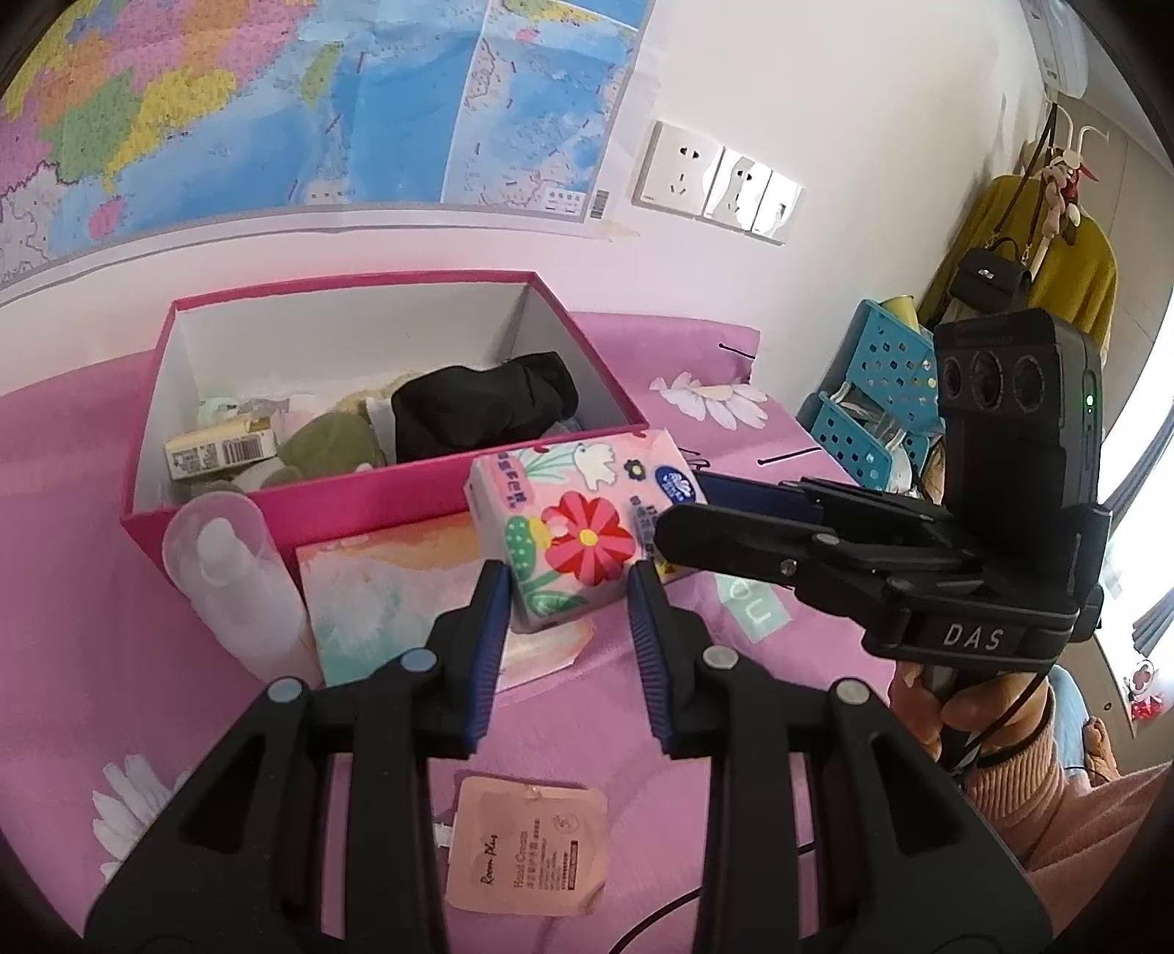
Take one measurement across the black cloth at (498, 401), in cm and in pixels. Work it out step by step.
True size ≈ 9.6 cm
Edges: (396, 420), (576, 387)
Size in the image = √((576 - 396)² + (420 - 387)²) = 183 px
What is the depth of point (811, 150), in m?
0.380
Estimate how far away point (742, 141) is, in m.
0.346
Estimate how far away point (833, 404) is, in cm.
77.1
